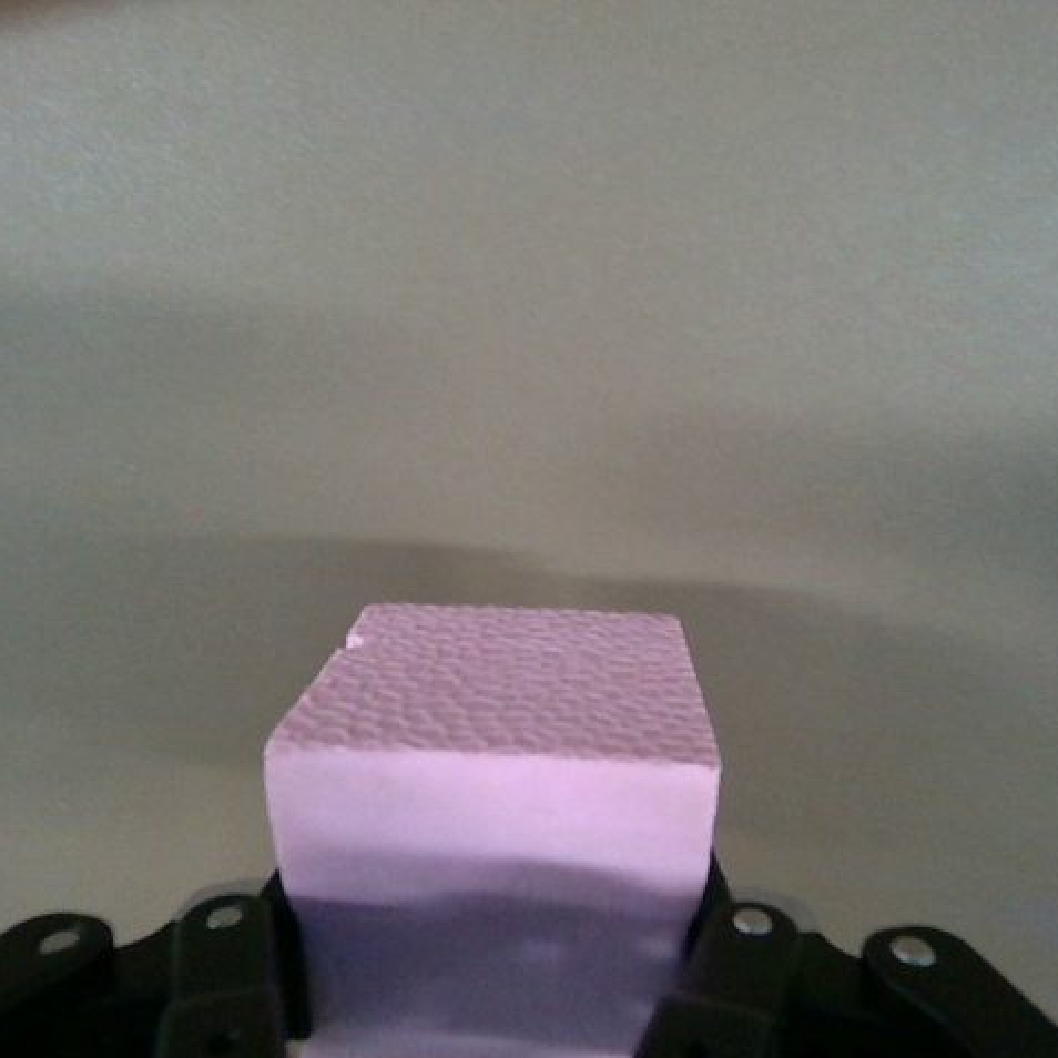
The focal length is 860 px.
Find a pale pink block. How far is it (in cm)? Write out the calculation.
Pixel: (493, 775)
Edge pixels: (273, 833), (710, 833)
Apparent size = 710 - 273 = 437 px
Real size ≈ 5.8 cm
Depth = focal length · real size / apparent size = 860 · 5.8 / 437 = 11.4 cm
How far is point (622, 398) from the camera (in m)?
0.22
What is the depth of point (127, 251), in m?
0.21
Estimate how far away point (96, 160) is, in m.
0.21
